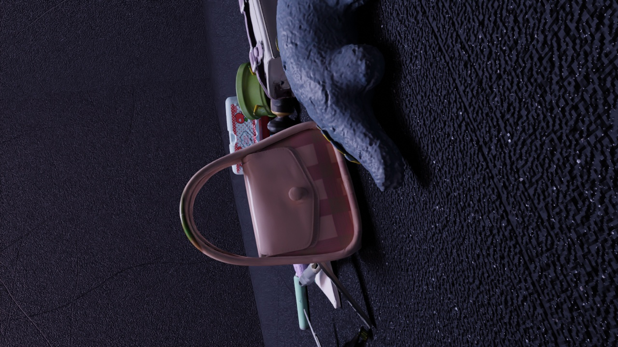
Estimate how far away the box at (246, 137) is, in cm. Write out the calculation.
Endpoints: (235, 96), (240, 174)
Physical span ≈ 19.5 cm
Span in pixels = sqrt((240 - 235)^2 + (174 - 96)^2) = 78 px
Focal length ≈ 440 px
Depth = focal length * physical span / span in pixels = 440 * 19.5 / 78 = 110.0 cm
